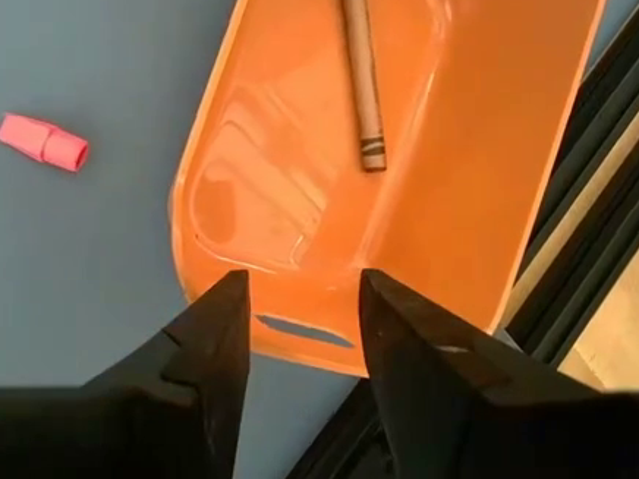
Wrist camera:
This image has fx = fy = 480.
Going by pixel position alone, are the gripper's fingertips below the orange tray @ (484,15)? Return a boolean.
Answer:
true
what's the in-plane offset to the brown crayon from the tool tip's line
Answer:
right by 26 mm, up by 39 mm
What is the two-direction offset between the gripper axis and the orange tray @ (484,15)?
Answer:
right by 72 mm, up by 62 mm
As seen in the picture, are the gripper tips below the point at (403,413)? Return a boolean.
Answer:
false
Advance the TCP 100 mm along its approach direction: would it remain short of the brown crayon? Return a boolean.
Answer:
false
